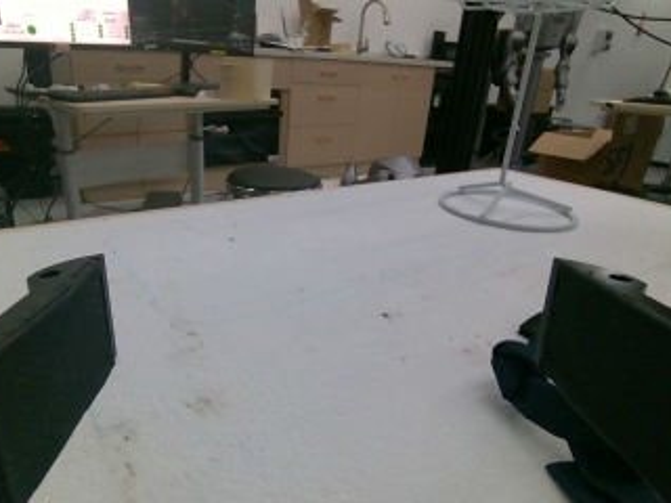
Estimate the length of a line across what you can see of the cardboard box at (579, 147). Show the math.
Real size ≈ 54.0 cm
Opposite edges: (536, 143), (650, 154)
Apparent size = √((650 - 536)² + (154 - 143)²) = 115 px
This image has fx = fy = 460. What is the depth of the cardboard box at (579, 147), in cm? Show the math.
Distance = focal length × real size / apparent size = 460 × 54.0 / 115 = 216.0 cm
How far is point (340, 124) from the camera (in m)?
3.089
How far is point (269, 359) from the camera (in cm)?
22.8
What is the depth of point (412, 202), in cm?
50.8
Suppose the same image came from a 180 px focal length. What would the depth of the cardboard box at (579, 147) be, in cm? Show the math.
Distance = focal length × real size / apparent size = 180 × 54.0 / 115 = 84.5 cm
